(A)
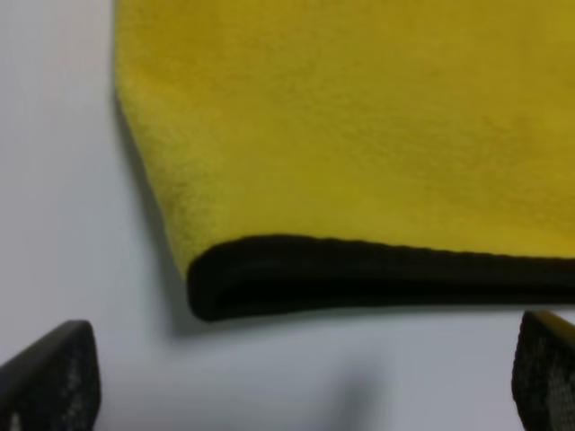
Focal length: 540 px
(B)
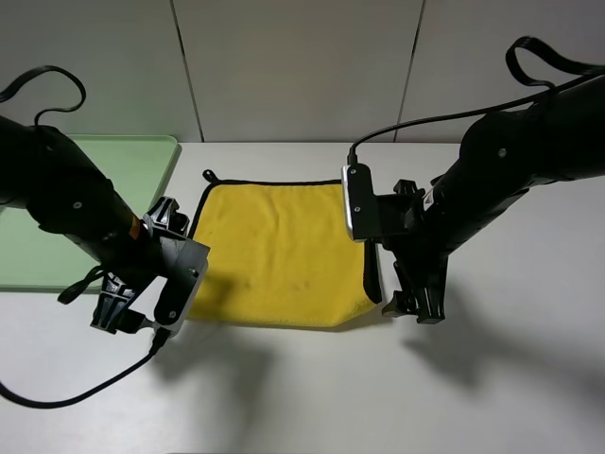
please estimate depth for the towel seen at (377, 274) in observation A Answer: 0.143 m, roughly.
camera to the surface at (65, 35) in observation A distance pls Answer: Close to 0.150 m.
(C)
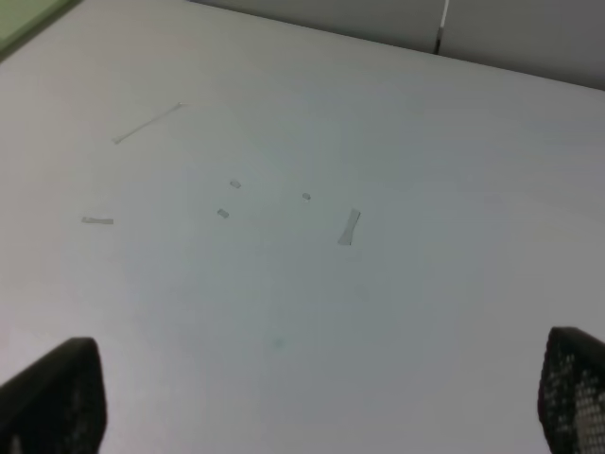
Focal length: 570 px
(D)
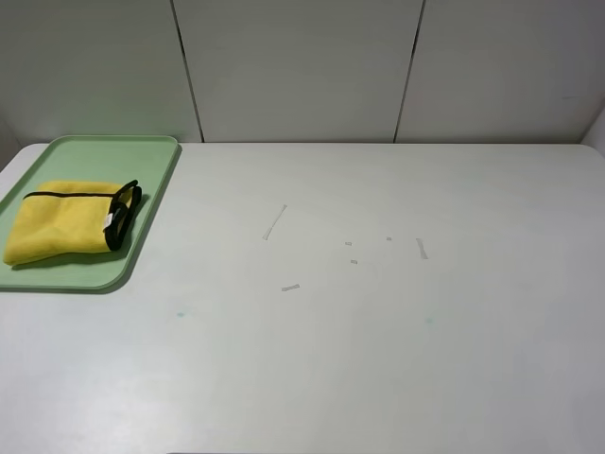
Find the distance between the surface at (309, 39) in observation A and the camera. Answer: Somewhere near 0.164 m.
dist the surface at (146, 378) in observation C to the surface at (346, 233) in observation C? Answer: It's about 0.194 m.
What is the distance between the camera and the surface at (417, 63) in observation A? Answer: Roughly 0.173 m from the viewpoint.
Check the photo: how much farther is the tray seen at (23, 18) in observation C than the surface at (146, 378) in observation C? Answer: Around 0.288 m, I think.
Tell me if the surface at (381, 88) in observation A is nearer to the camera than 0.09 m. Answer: No.
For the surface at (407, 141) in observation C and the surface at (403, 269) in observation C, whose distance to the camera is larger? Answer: The surface at (407, 141) in observation C, I'd say.
